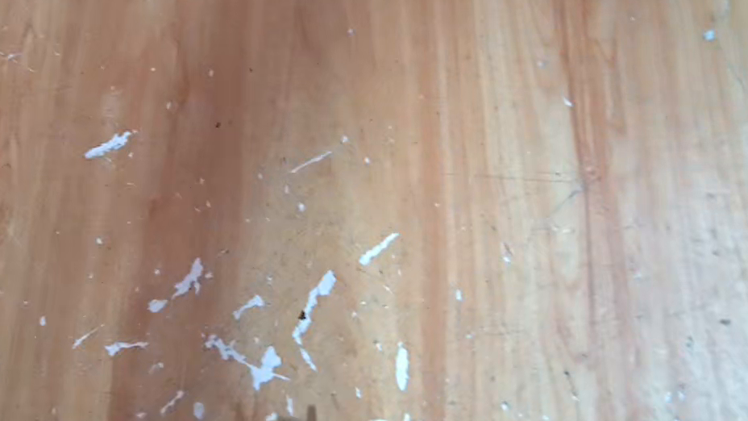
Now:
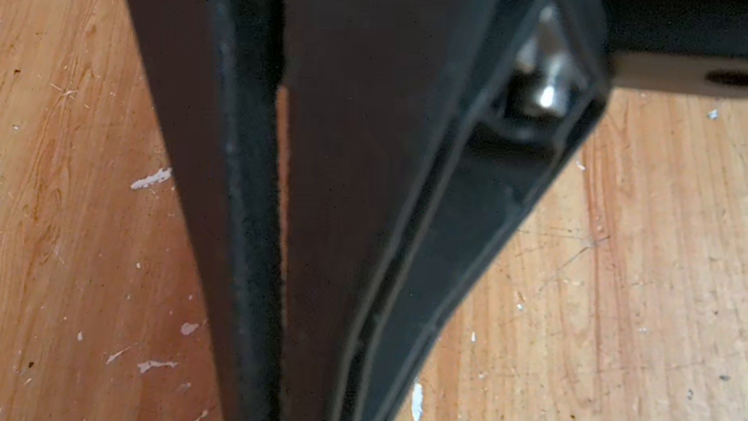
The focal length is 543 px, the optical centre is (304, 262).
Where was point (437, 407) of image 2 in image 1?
[423, 372]
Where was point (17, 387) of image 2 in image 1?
out of view
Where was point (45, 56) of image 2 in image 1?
out of view
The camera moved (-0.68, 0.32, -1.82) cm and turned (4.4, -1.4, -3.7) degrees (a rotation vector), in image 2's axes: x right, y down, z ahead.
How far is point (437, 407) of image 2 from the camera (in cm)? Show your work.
Same point in image 1: (423, 372)
Lens distortion: small, but non-square pixels can throw off triangulation
Depth ≈ 22.5 cm
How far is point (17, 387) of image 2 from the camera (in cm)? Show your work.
Same point in image 1: out of view, so can't triangulate
Depth ≈ 29.8 cm
